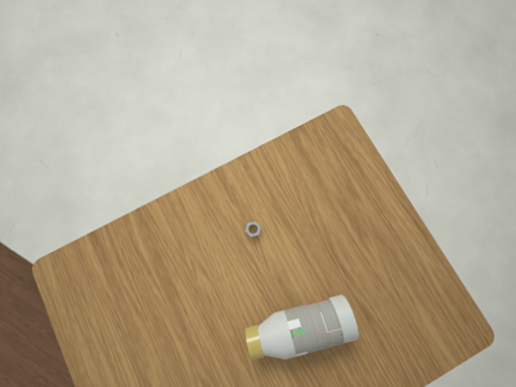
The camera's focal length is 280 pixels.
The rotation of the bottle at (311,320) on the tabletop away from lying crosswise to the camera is 14 deg.
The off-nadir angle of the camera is 10 deg.
